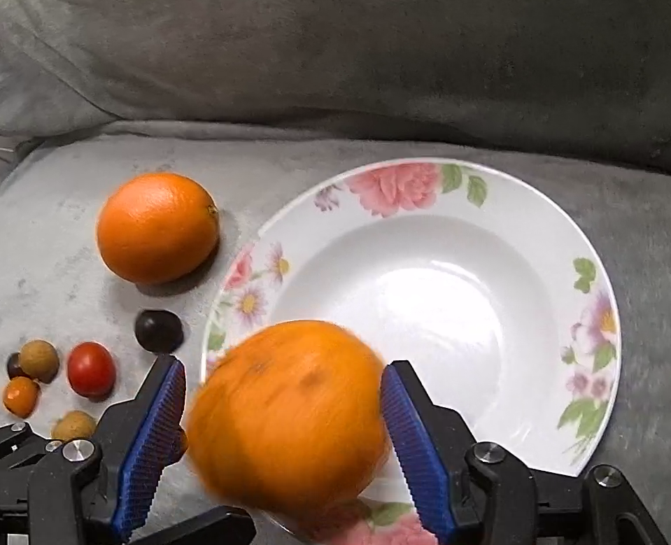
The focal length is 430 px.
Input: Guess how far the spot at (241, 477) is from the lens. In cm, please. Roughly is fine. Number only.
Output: 12
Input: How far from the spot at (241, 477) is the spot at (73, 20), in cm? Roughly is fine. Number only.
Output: 33
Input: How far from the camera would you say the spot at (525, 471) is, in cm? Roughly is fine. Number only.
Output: 7
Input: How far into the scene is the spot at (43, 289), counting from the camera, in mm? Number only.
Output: 286
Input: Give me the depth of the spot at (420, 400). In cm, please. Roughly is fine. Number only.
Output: 10
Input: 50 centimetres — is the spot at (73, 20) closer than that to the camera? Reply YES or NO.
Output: YES.
